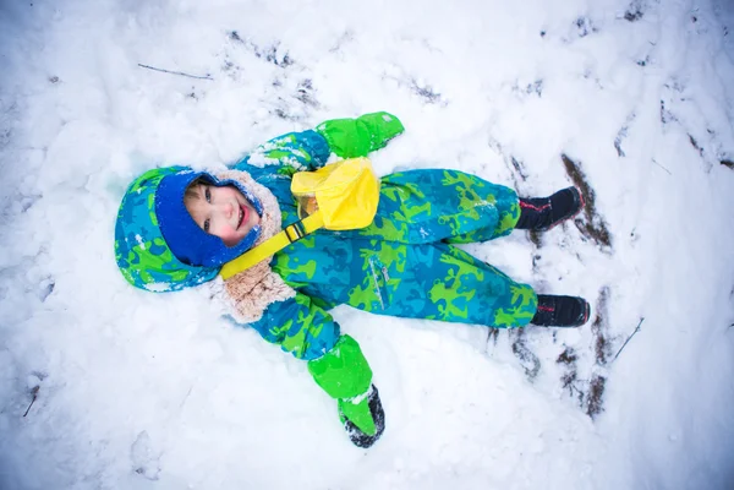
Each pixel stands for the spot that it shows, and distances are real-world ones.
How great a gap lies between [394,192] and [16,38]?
7.18 feet

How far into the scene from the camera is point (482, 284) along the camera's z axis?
221 centimetres

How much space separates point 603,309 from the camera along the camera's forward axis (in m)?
2.66

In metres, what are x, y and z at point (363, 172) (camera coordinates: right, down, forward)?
(-0.01, -0.33, 1.76)

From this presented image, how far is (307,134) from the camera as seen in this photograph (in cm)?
213

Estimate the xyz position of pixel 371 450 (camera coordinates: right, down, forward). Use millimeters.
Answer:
(25, 1175, 2254)

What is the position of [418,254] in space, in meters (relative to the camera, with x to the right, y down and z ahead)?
(0.28, 0.05, 2.14)

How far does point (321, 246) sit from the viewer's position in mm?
1923

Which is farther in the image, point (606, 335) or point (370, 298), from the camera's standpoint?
point (606, 335)

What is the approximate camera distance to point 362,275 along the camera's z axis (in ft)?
6.72

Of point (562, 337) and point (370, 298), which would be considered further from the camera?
point (562, 337)

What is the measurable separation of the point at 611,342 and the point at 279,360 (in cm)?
217

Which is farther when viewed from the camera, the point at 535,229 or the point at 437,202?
the point at 535,229

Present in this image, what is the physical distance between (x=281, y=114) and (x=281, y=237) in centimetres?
119

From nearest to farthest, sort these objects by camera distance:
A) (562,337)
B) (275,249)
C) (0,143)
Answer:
(275,249) < (0,143) < (562,337)

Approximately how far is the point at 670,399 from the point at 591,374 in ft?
1.74

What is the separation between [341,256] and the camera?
196 cm

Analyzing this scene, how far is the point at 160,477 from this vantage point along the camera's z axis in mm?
2059

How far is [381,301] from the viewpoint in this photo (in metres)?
2.11

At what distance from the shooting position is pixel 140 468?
6.69 feet

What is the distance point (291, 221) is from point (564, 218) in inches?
70.7

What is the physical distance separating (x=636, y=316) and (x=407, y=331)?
1.58 metres

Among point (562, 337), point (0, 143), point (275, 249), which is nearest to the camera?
point (275, 249)
